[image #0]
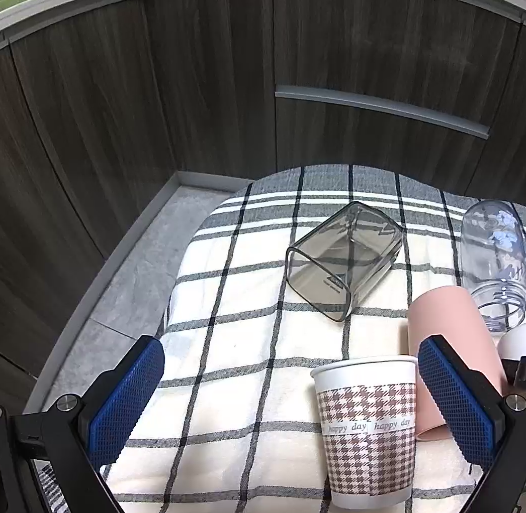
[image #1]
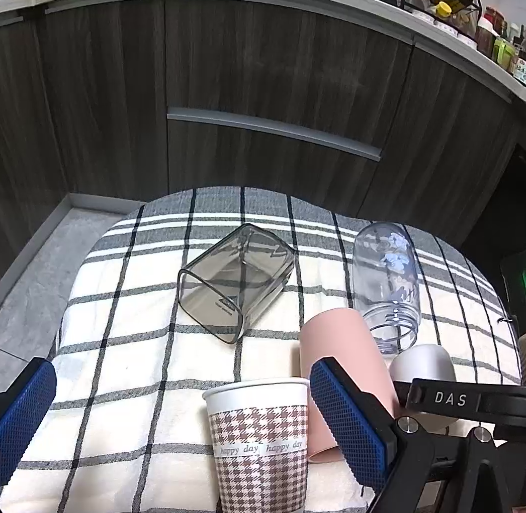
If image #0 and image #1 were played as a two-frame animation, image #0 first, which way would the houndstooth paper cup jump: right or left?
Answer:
Left
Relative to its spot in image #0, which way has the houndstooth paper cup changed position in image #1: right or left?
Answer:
Left
